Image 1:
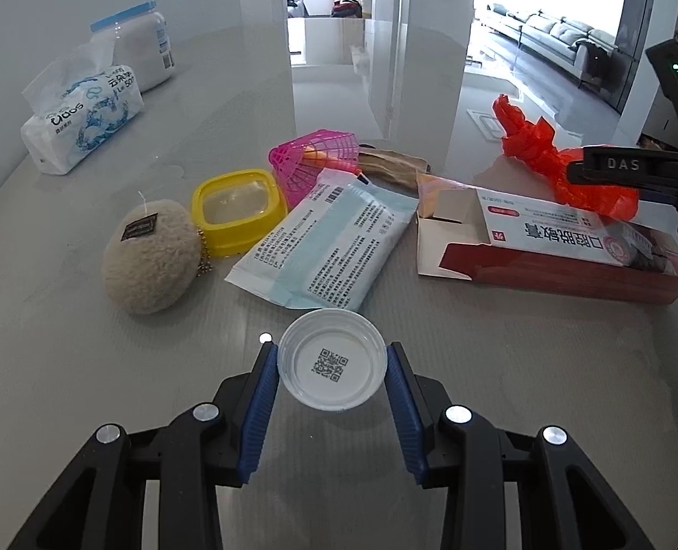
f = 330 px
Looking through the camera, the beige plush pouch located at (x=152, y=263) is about 15.8 centimetres away.
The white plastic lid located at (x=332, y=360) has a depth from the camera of 12.4 centimetres.
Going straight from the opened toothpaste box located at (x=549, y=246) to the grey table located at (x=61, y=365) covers 31.2 centimetres.
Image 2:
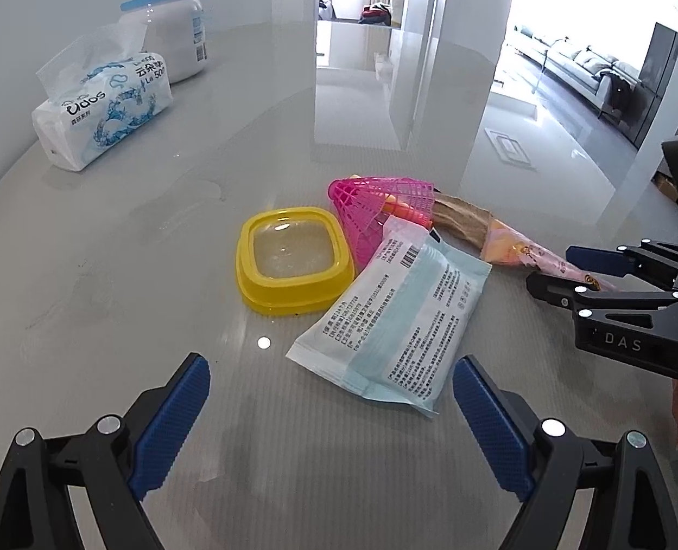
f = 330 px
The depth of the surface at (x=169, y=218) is 22.5 centimetres.
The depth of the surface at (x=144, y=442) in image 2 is 6.3 centimetres.
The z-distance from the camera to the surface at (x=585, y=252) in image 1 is 16.5 centimetres.
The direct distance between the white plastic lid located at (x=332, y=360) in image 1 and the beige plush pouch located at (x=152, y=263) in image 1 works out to 10.9 centimetres.
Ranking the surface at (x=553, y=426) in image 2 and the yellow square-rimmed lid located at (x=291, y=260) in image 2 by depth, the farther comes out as the yellow square-rimmed lid located at (x=291, y=260) in image 2.
